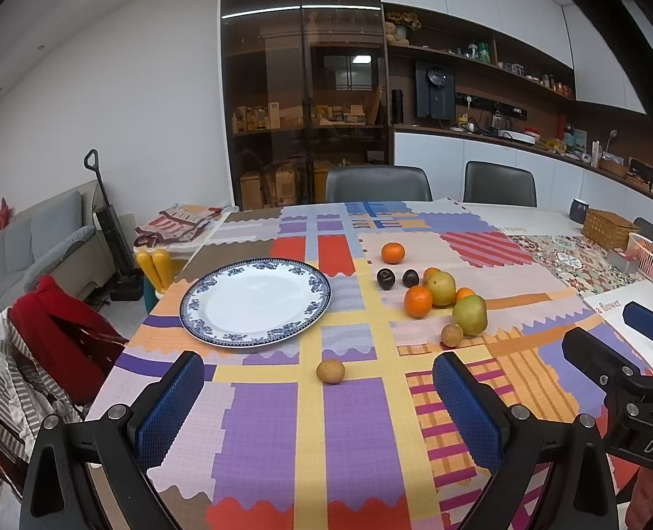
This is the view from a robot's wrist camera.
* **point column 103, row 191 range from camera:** 138.9 centimeters.
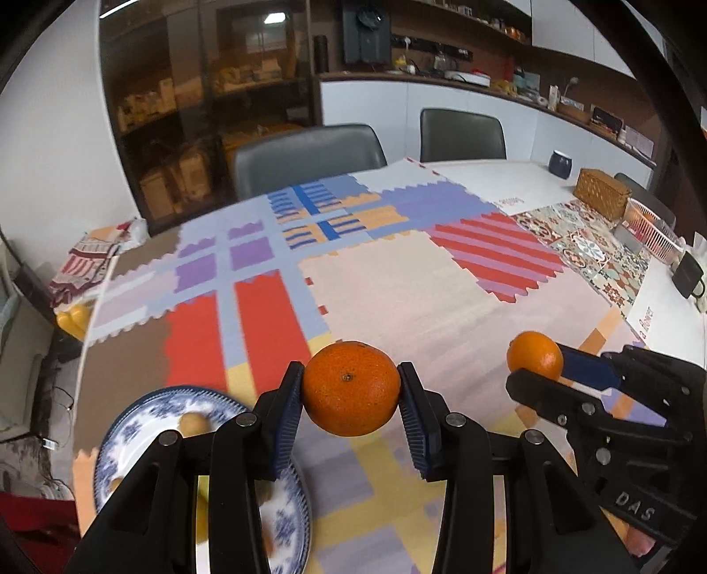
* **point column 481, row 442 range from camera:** 6.4 centimeters.
